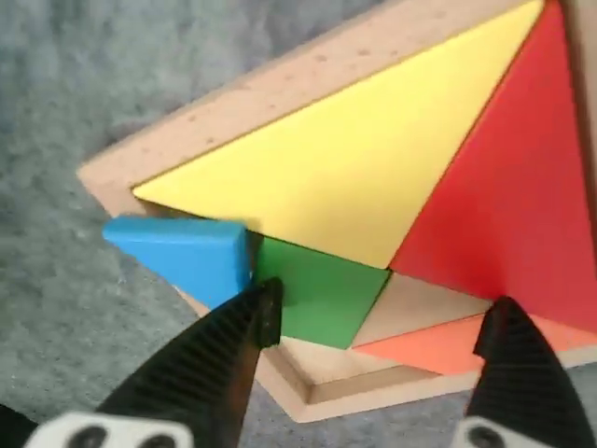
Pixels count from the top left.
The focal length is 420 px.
Input: which is deeper the green square near (322, 299) or the square wooden tray near (308, 70)
a) the square wooden tray b) the green square
Output: b
Input: Does the large yellow triangle near (336, 168) sit beyond the 16 cm mark from the camera?
a) Yes b) No
Output: b
Input: What's the distance from my viewpoint to point (492, 94)?
a) 8.4 cm b) 5.9 cm
Output: a
Input: Which one is closer to the lens, point (22, 268) or point (453, 203), in this image?
a) point (22, 268) b) point (453, 203)
Output: b
Input: Looking at this photo, what's the depth of the large red triangle near (504, 206)?
a) 9.9 cm b) 5.2 cm
Output: a
Input: Point (453, 203) to the square wooden tray near (308, 70), how far?
a) 7.1 cm b) 4.6 cm
Output: b
Input: depth of the blue triangle near (182, 257)
a) 22.1 cm b) 5.1 cm c) 46.0 cm d) 10.6 cm
Output: d
